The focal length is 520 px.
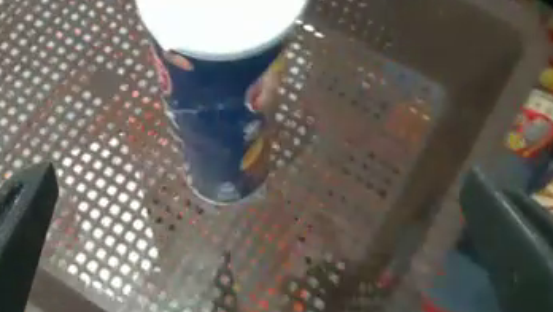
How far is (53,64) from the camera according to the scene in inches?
16.55

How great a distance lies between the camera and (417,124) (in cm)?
43.8

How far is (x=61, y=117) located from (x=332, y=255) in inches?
9.53

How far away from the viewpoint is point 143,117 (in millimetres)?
416

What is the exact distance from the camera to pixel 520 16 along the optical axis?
1.265 ft

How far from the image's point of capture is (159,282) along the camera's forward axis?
38.4 cm

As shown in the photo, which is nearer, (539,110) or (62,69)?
(62,69)

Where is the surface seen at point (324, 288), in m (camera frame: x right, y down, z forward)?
(0.036, 0.100, 0.392)

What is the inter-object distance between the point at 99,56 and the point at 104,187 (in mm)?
111

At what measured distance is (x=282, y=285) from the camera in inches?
15.41

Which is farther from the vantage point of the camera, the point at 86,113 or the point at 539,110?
the point at 539,110

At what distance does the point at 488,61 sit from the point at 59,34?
1.105 ft

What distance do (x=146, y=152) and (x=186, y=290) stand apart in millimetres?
113

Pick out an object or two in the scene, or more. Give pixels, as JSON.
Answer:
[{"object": "chip can", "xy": [221, 62]}]

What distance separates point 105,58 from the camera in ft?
1.400

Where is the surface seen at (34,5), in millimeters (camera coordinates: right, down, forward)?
(-204, -127, 432)

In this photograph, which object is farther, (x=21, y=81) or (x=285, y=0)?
(x=21, y=81)

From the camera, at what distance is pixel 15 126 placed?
40.2cm
